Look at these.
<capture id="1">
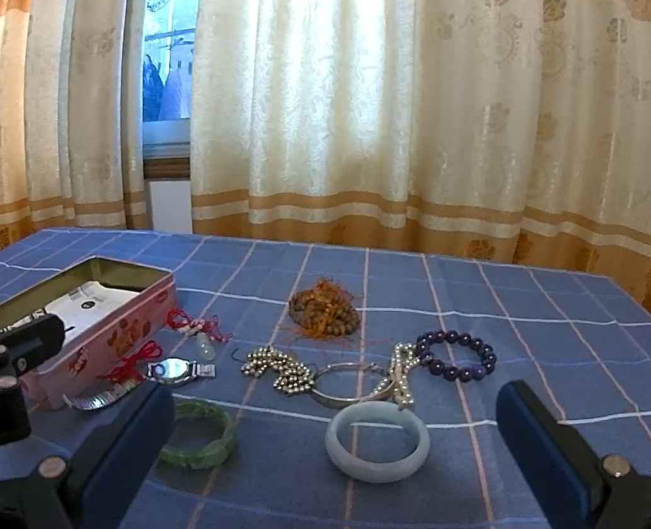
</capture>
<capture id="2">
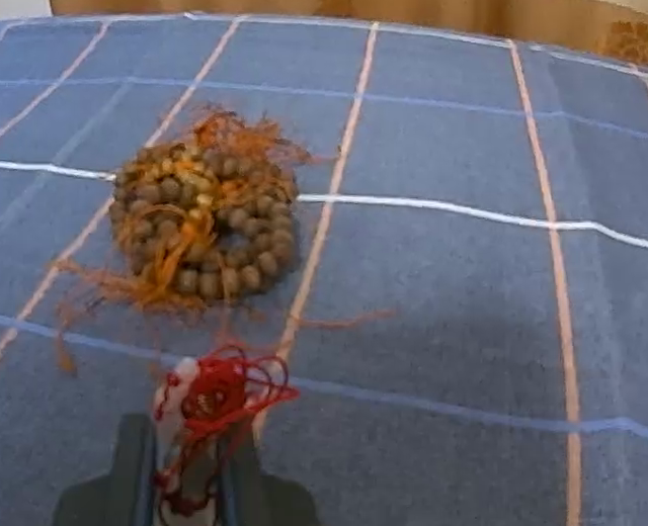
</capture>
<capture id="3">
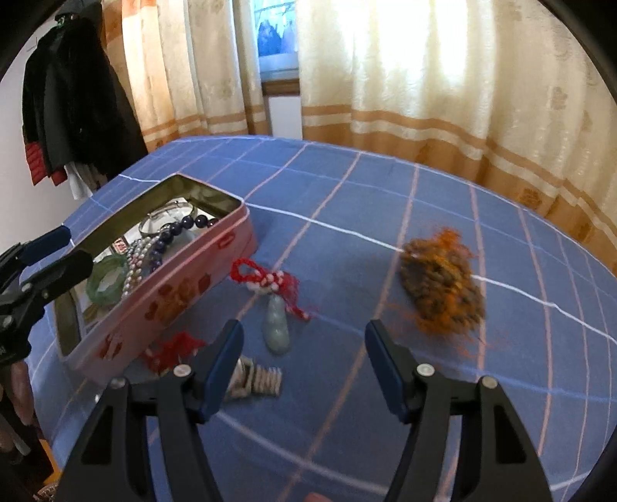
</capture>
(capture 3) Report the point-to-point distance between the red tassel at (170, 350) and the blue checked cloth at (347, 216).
20.1 centimeters
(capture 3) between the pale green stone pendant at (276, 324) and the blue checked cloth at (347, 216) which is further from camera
The blue checked cloth
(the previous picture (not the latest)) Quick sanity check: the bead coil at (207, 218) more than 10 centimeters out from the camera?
Yes
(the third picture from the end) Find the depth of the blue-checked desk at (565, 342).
38.1 centimeters
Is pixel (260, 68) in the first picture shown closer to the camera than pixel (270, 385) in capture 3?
No
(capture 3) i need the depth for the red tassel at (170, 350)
13.8 centimeters
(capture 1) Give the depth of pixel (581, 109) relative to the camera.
83.7 centimeters
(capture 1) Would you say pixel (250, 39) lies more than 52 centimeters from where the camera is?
Yes
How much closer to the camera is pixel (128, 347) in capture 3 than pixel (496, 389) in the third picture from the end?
17.6 centimeters
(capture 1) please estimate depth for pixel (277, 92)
83.7 centimeters
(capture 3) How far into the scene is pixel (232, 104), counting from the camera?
62.8 centimeters
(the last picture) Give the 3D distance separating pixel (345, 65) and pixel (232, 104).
38.2 centimeters
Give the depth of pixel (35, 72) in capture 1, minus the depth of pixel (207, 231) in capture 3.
66.2 centimeters
